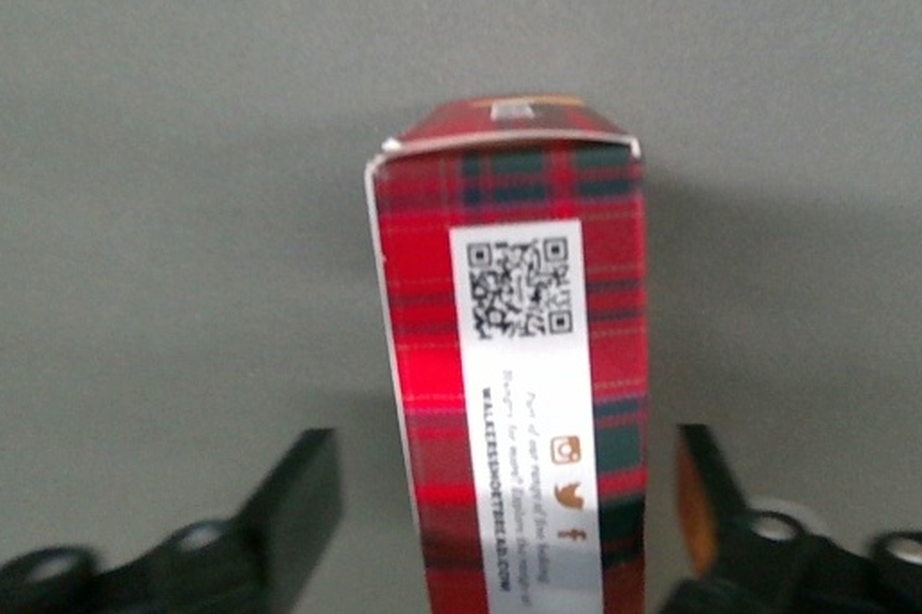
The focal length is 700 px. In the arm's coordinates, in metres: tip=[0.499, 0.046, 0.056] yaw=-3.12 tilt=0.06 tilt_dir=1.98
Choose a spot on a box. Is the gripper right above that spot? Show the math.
Box: pixel (505, 203)
Spot straight below the gripper: (501, 439)
Offset right in the image ≈ 0.003 m
Offset up in the image ≈ 0.065 m
Image right, in the arm's axes = (cos(yaw), sin(yaw)) = (cos(-3.12), sin(-3.12)) = (-1.000, -0.022)
Image up, in the arm's axes = (-sin(yaw), cos(yaw)) = (0.022, -1.000)
Move = offset right × image right + offset up × image up = 0.003 × (-1.000, -0.022) + 0.065 × (0.022, -1.000) = (-0.002, -0.065) m
New position = tip + move = (0.499, 0.046) + (-0.002, -0.065) = (0.497, -0.019) m
Distance to move = √((-0.002)² + (-0.065)²) = 0.065 m
Lined up (within 0.02 m)? 0.065 ≥ 0.02, so no
